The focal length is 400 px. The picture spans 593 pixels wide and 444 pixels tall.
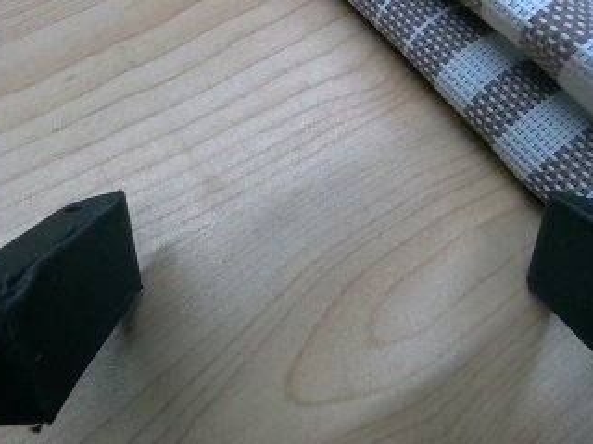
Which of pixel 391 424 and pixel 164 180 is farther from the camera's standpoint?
pixel 164 180

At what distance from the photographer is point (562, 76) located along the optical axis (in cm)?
8.5

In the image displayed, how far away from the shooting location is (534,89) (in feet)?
0.32

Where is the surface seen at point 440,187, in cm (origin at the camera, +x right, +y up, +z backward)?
(3.9, 0.9, -10.7)

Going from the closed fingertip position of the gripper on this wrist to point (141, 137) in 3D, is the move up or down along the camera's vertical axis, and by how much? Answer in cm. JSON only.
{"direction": "up", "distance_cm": 1.9}

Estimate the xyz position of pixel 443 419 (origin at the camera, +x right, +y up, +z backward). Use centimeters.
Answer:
(3.2, -4.3, -8.7)

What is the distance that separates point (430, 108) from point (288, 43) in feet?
0.16

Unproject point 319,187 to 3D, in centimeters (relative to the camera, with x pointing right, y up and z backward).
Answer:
(0.6, 0.9, -10.7)

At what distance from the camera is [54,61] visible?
0.12 meters

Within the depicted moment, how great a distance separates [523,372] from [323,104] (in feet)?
0.28

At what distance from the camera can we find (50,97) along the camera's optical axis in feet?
0.39

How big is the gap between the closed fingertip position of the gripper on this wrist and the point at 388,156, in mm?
22

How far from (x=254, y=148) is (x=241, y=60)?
0.03 metres

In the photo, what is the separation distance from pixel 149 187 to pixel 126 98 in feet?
0.10

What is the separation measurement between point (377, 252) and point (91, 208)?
6.4cm

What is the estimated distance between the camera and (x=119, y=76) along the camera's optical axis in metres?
0.12

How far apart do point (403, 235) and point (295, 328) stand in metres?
0.04

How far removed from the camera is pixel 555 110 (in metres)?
0.10

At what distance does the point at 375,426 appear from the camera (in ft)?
0.28

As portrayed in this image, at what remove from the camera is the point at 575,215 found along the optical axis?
2.78 inches

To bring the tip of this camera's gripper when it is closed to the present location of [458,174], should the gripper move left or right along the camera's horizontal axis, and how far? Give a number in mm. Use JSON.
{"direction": "right", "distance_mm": 36}

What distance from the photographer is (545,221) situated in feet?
0.26

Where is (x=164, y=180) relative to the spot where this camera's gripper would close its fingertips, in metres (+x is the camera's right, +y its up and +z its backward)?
(-0.043, 0.007, -0.001)

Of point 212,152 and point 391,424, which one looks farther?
point 212,152

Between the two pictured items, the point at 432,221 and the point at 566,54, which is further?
the point at 432,221
